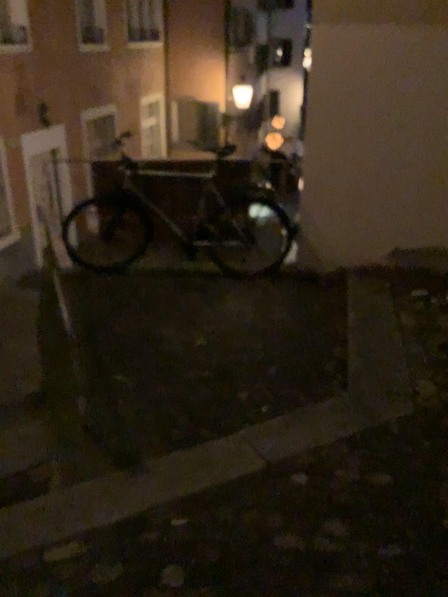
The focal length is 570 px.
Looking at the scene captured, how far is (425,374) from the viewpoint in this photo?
3004mm

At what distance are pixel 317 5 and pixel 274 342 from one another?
226cm

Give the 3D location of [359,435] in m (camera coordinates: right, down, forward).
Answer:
(0.60, 0.60, 2.53)

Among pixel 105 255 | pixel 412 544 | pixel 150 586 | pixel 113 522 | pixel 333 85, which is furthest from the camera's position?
pixel 105 255

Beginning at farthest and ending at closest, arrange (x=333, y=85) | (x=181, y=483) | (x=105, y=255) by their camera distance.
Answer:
(x=105, y=255)
(x=333, y=85)
(x=181, y=483)

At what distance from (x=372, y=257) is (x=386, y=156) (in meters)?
0.77

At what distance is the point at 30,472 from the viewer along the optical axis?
2.48m

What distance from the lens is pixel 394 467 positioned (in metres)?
2.33

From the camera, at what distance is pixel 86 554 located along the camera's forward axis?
1.93 m

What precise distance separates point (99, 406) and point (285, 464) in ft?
3.65

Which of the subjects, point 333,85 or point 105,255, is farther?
point 105,255

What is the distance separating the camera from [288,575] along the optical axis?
1834 millimetres

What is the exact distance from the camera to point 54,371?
3.24 m

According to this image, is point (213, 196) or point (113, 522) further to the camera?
point (213, 196)

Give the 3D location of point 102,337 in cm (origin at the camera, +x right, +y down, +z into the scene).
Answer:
(-78, 25, 368)

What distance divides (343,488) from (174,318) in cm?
197

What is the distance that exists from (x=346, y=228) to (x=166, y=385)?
203cm

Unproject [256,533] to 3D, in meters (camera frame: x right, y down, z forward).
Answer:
(0.11, 0.82, 2.01)

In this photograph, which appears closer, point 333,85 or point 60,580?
point 60,580

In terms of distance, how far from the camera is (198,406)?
2970 mm

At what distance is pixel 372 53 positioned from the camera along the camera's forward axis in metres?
3.87

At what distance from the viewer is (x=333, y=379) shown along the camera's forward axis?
3.11 metres

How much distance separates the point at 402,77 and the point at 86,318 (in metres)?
2.71
